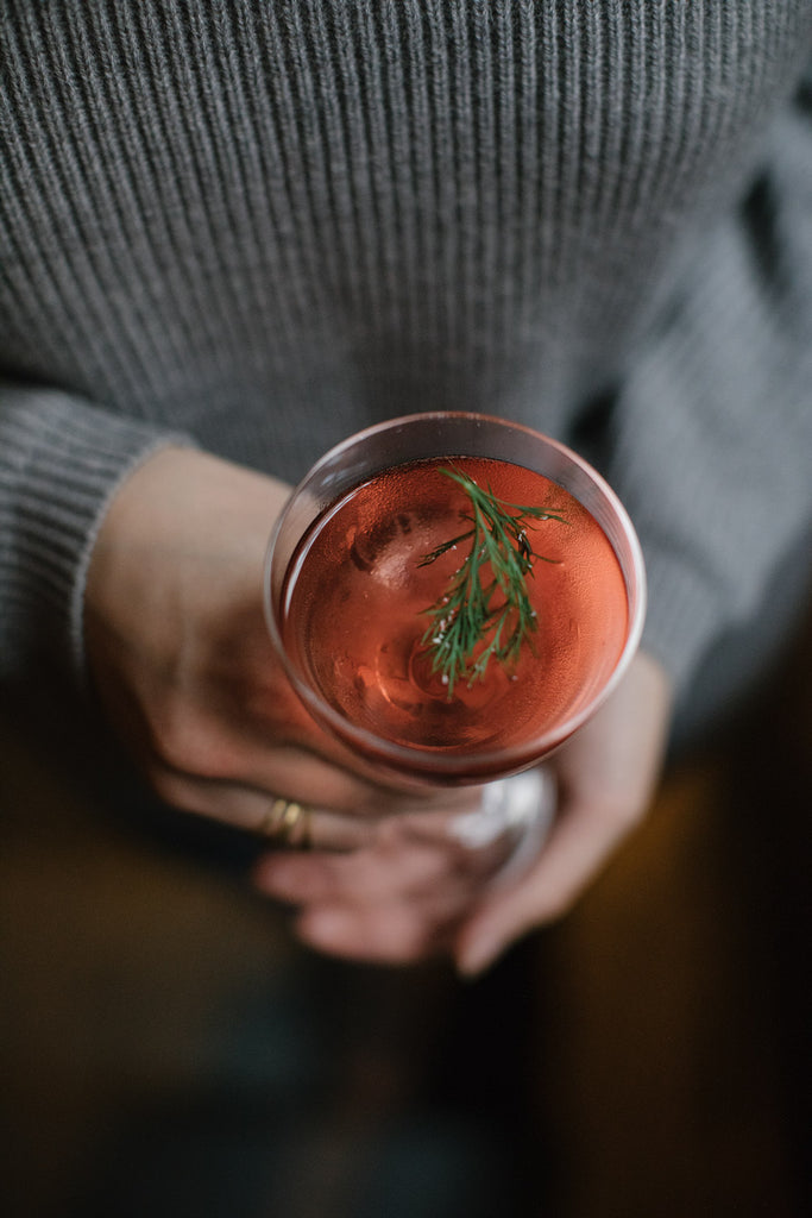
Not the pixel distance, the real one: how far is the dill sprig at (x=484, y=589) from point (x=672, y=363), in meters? Around 0.19 m, point to point.
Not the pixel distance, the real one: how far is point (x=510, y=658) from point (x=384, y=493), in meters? Around 0.06 m, point to point.
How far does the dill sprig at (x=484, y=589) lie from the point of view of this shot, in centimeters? Somewhere near 33 cm.
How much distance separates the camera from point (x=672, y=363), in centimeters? That's 47 cm.
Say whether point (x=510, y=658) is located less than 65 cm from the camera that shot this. yes
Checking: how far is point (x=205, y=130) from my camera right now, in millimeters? It's roughly 356 mm from the lens.
